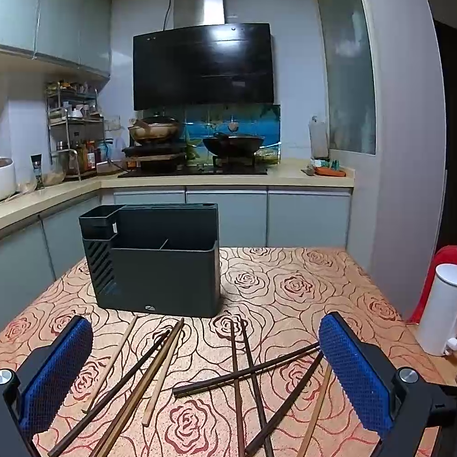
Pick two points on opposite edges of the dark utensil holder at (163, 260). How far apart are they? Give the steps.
Physical size ~ 17.3 cm
Edge pixels: (149, 204), (151, 313)
Apparent size = sqrt((151 - 149)**2 + (313 - 204)**2) = 109 px
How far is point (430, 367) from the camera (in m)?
0.253
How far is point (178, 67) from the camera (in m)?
1.430
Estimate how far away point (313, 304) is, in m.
0.435
